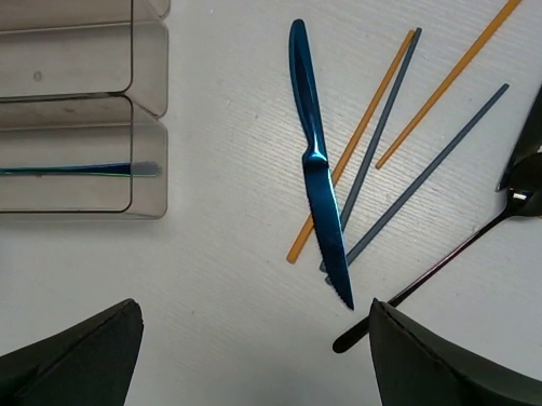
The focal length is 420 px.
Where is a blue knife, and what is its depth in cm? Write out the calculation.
Position in the image: (316, 162)
Endpoints: (291, 27), (339, 296)
Size in pixels = sqrt((339 - 291)**2 + (296 - 27)**2) = 273 px
True size ~ 20.4 cm
Distance = focal length * true size / size in pixels = 420 * 20.4 / 273 = 31.4 cm
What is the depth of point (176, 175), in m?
0.335
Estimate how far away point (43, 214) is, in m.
0.354
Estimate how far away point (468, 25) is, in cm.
29.8
